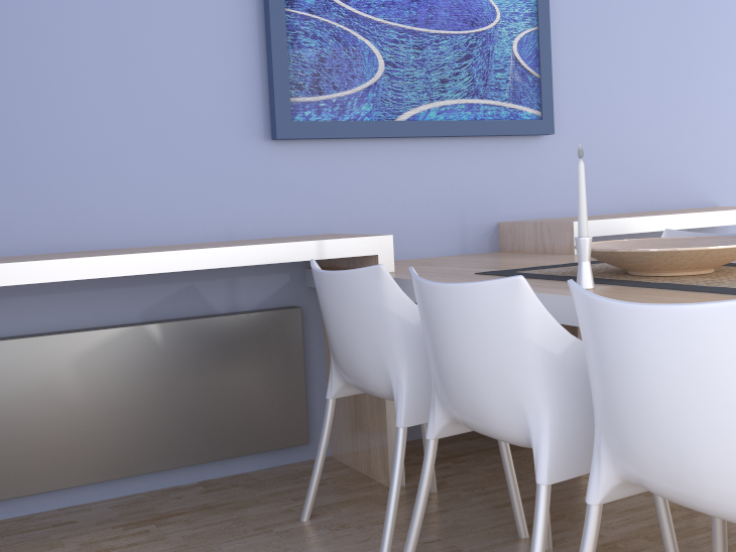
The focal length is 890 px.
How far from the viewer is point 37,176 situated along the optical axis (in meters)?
2.85

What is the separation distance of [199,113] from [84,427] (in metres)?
1.13

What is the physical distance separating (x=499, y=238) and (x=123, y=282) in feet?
5.10

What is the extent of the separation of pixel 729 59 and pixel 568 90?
1.01m

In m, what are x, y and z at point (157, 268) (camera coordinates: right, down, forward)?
(-0.61, -0.02, 2.59)

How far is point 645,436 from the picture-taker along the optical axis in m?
1.51

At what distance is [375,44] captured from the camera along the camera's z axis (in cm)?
332

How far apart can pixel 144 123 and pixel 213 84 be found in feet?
0.94

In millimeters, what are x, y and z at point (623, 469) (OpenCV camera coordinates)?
(460, 349, 1634)

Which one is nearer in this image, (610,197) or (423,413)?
(423,413)

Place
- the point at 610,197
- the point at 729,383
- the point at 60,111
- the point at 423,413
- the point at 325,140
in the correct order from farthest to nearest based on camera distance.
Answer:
the point at 610,197 > the point at 325,140 > the point at 60,111 > the point at 423,413 > the point at 729,383

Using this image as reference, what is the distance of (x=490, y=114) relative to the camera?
3585 millimetres

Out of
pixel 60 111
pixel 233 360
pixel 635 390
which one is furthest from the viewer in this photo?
pixel 233 360

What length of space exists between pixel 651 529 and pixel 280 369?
52.8 inches

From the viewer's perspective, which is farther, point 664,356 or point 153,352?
point 153,352

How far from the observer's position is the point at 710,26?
4.23 metres

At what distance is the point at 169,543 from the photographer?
2589mm

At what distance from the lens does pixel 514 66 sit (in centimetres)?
363

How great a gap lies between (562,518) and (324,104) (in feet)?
5.35

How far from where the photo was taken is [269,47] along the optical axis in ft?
10.3

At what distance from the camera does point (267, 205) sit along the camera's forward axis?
323 centimetres

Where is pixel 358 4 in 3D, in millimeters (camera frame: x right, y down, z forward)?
(-36, -1006, 3283)
